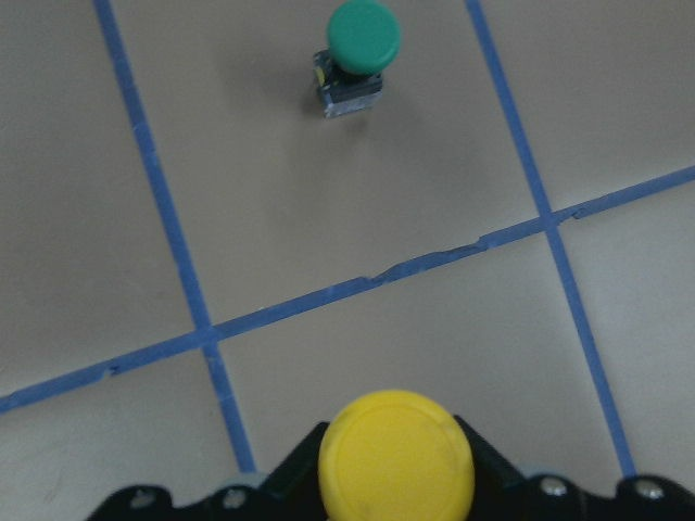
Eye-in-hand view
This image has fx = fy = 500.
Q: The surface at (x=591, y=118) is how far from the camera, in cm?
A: The depth is 35.6 centimetres.
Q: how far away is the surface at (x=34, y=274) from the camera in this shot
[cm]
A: That's 29.7 centimetres.
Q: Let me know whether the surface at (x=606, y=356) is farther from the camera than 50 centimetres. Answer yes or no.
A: no
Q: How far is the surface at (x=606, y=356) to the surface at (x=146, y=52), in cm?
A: My estimate is 36.5 centimetres.
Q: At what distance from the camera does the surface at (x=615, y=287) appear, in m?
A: It's 0.351 metres away.
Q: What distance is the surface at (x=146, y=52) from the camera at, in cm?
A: Depth: 31.4 centimetres.
